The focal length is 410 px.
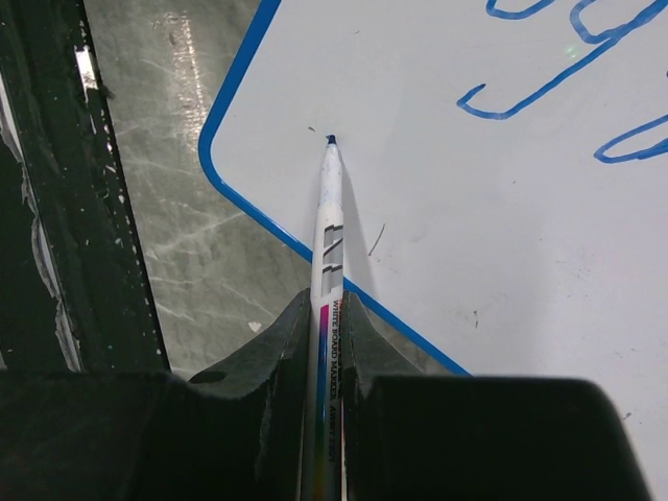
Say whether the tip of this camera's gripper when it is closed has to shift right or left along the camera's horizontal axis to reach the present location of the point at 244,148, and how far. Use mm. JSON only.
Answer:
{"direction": "left", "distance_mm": 36}

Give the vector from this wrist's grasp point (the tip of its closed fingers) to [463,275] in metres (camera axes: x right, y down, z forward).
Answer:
(0.055, -0.008, 0.018)

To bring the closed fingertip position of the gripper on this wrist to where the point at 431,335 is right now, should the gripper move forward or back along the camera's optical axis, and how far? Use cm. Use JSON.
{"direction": "forward", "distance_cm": 4.2}

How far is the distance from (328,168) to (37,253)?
0.271 meters

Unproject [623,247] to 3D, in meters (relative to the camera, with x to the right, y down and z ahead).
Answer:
(0.096, 0.000, 0.138)

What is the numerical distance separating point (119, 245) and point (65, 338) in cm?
8.4

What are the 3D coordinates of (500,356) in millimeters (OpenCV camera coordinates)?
(71, 48, 183)

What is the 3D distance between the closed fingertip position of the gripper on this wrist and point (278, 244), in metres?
0.178

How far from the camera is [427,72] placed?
0.129 meters

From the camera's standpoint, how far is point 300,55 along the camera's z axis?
0.141m

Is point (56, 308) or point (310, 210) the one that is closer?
point (310, 210)

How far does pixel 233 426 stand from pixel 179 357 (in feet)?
1.010

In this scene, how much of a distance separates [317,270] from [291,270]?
19.8 cm

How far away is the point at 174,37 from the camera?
0.295 m

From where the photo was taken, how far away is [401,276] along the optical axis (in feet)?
0.588

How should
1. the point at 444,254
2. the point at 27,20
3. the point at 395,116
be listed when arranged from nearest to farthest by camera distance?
the point at 395,116, the point at 444,254, the point at 27,20

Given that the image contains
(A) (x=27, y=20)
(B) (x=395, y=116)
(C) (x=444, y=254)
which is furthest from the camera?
(A) (x=27, y=20)

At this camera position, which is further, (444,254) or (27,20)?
(27,20)

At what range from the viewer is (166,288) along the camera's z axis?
0.317 metres

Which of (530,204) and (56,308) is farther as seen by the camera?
(56,308)

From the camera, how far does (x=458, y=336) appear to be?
0.186 m

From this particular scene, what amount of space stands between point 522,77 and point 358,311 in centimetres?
8.5

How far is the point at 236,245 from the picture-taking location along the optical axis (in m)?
0.318

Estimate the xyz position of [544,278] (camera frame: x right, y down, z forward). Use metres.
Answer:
(0.077, 0.011, 0.155)

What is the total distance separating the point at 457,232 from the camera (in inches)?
6.20

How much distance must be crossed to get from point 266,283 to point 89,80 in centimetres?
19.6

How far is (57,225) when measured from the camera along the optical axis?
0.992 ft
